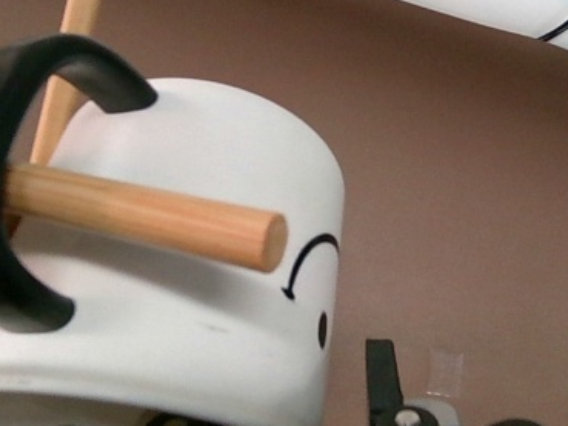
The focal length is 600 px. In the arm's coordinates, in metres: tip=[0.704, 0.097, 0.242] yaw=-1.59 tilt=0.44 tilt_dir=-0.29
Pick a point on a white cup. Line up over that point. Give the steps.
White cup: pixel (179, 334)
Spot straight below the gripper: (309, 374)
Gap right in the image ~ -0.029 m
Gap up in the image ~ 0.009 m
Image right, in the arm's axes = (cos(yaw), sin(yaw)) = (cos(-1.59), sin(-1.59)) = (-0.019, -1.000)
Image up, in the arm's axes = (-sin(yaw), cos(yaw)) = (1.000, -0.019)
Move = gap right * image right + gap up * image up = -0.029 * (-0.019, -1.000) + 0.009 * (1.000, -0.019) = (0.010, 0.029) m
Goal = tip + move = (0.704, 0.097) + (0.010, 0.029) = (0.714, 0.126) m
Distance to move = sqrt(0.010**2 + 0.029**2) = 0.031 m
Lined up already (within 0.02 m)? 0.031 >= 0.02, so no
